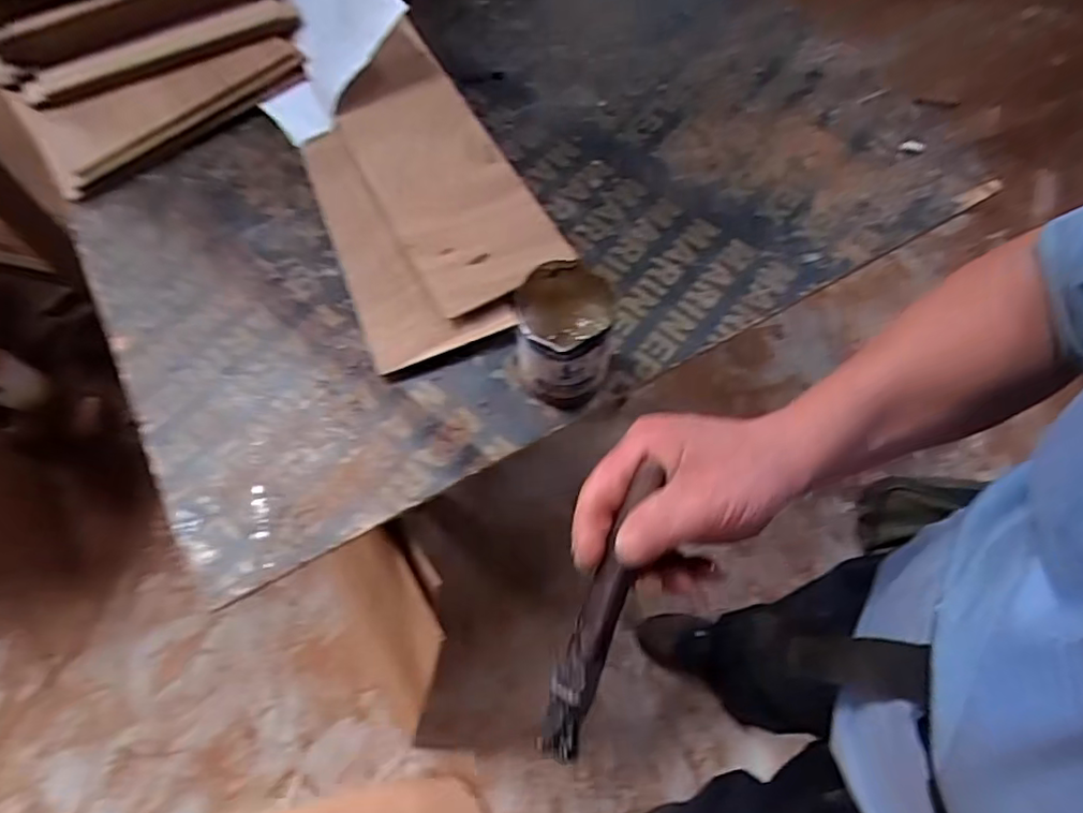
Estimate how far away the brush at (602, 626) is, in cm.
31.3
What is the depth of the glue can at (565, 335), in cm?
60.2
